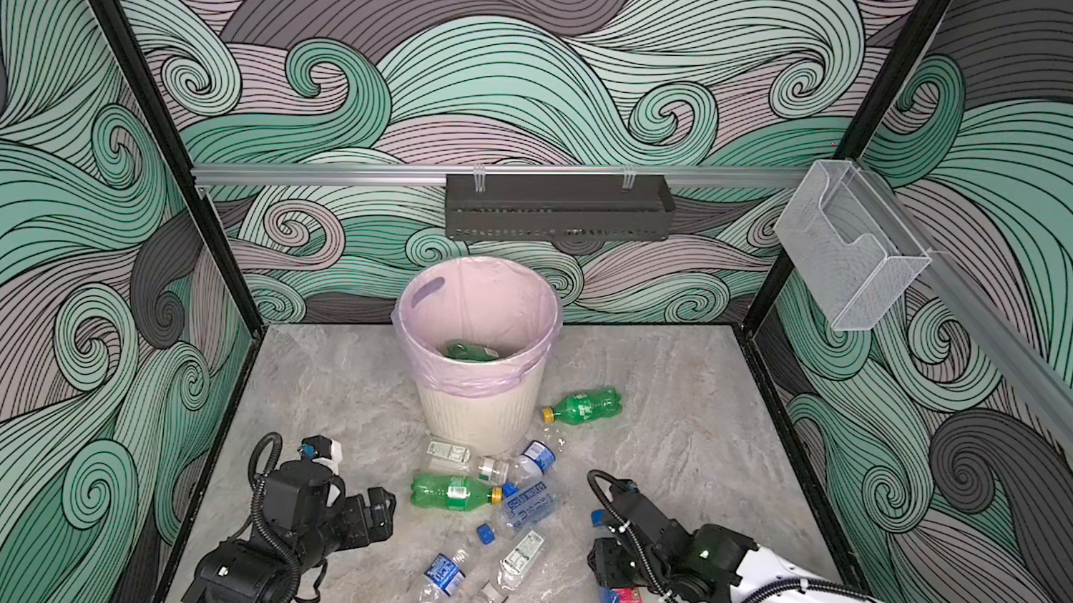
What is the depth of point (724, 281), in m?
1.188
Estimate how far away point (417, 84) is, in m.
0.868
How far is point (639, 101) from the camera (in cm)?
88.5
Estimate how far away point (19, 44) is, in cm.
63.7
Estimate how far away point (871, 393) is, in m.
0.903
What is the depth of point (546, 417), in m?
1.029
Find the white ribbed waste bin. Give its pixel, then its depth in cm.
(494, 422), 91.5 cm
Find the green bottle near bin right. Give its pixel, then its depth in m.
(603, 403), 1.033 m
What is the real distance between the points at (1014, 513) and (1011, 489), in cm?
3.1
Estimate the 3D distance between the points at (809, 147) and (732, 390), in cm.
48.8
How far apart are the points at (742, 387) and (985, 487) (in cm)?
45.7
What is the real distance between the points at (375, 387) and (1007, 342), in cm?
100.1
